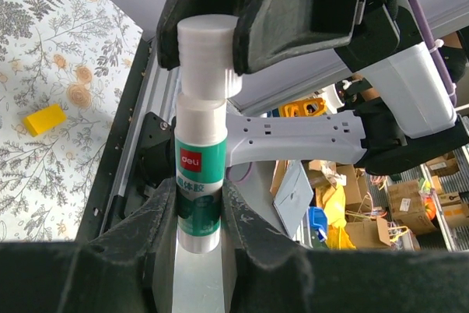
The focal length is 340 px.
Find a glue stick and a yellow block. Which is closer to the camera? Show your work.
Glue stick: pixel (211, 83), depth: about 9.7 cm
Yellow block: pixel (49, 117), depth: about 42.7 cm
Compare the depths: 9.7 < 42.7
Closer: glue stick
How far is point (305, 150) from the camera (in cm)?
44.5
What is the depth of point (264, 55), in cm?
10.0
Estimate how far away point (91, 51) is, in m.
0.536
